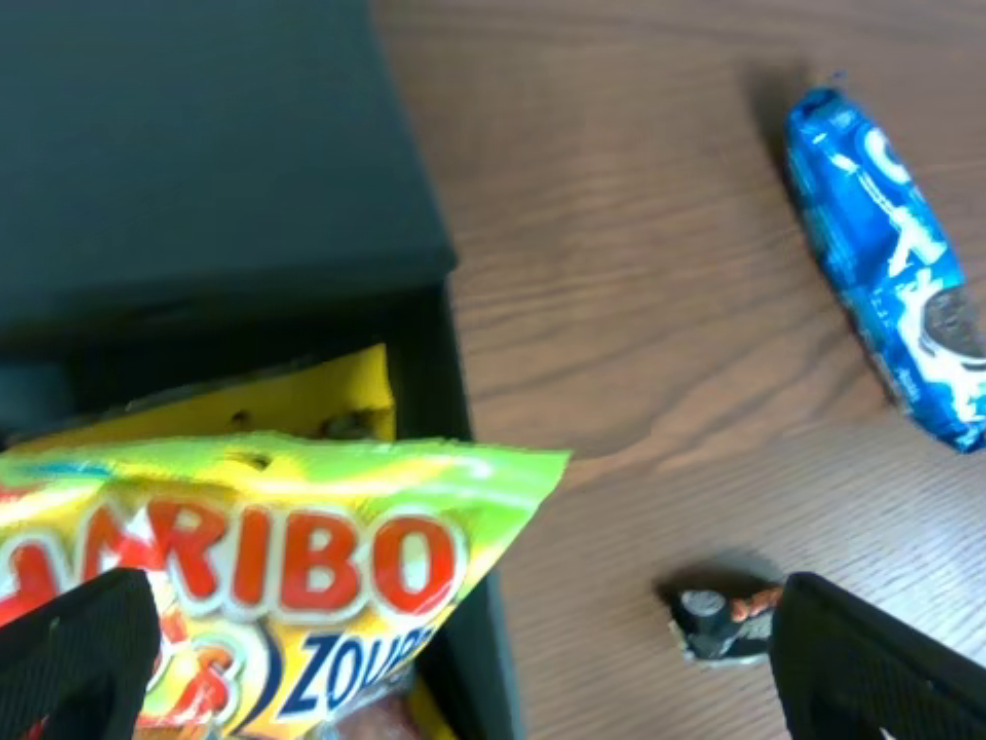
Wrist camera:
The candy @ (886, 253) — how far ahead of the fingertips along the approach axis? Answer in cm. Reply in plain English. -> The forward offset of the candy @ (886, 253) from the gripper's fingertips along the approach axis is 22.4 centimetres.
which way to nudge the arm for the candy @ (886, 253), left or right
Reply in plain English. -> To line up with the candy @ (886, 253), the gripper must shift right.
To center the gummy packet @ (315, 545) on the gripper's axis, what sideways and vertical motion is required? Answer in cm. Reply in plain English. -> Aligning the claw with the gummy packet @ (315, 545) in the tool frame takes 3.0 centimetres left and 2.4 centimetres down.
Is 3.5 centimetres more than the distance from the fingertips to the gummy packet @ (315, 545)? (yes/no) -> No.
